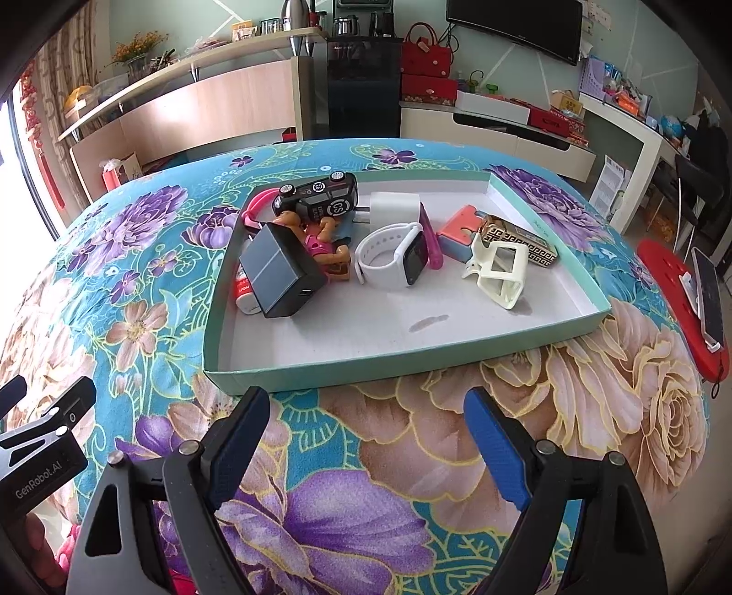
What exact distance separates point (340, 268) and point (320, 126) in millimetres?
1545

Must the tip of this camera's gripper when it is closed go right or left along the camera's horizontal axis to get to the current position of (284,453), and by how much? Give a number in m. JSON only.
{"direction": "left", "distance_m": 0.045}

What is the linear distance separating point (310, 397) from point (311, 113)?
1403 millimetres

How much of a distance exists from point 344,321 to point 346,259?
45 millimetres

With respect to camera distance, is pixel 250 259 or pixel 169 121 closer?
pixel 250 259

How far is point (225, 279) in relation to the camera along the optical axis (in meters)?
0.19

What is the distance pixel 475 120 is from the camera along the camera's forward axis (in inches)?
42.91

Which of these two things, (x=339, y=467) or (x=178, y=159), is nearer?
(x=339, y=467)

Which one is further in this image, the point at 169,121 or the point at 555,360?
the point at 169,121

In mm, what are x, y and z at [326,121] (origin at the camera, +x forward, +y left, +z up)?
(1316, 219, 1108)

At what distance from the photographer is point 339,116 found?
1.06 metres

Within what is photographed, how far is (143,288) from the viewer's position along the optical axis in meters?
0.21

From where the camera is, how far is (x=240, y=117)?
1112 mm

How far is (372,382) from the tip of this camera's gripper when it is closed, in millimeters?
37

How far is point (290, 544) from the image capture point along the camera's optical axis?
10.4 cm

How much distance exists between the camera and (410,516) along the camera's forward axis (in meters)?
0.12

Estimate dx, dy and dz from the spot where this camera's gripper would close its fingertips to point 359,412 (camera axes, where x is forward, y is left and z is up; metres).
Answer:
(0.025, 0.004, -0.019)

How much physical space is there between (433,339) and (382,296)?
0.05m

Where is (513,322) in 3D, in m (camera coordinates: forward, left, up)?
(0.189, -0.111, -0.006)

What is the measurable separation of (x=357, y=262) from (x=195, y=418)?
0.16 m

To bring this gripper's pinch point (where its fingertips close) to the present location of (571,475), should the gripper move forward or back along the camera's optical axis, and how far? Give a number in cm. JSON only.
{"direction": "back", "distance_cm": 7.7}

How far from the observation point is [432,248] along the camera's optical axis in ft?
0.70

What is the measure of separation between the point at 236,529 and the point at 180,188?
46.3cm

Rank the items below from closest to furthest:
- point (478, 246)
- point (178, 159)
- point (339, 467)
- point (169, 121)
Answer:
point (339, 467), point (478, 246), point (169, 121), point (178, 159)

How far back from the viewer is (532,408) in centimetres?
14.8

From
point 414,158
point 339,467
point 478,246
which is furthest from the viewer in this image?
point 414,158

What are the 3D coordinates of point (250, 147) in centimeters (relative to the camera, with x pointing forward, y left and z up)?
(139.5, 69.8, 102.5)
